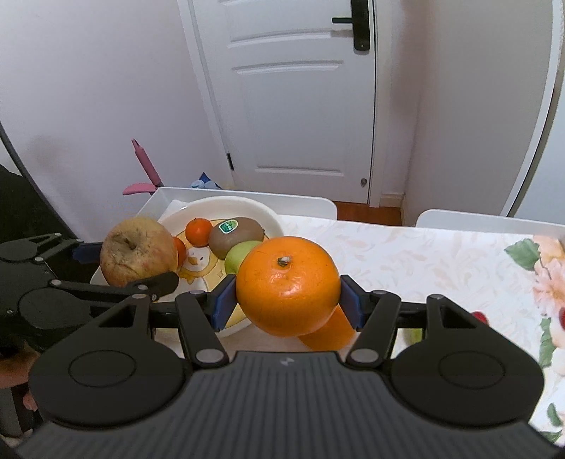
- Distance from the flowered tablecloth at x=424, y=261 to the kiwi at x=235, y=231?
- 222 mm
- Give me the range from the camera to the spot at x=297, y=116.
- 1164 mm
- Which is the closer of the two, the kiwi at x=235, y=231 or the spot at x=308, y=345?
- the spot at x=308, y=345
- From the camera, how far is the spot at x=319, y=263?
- 122 mm
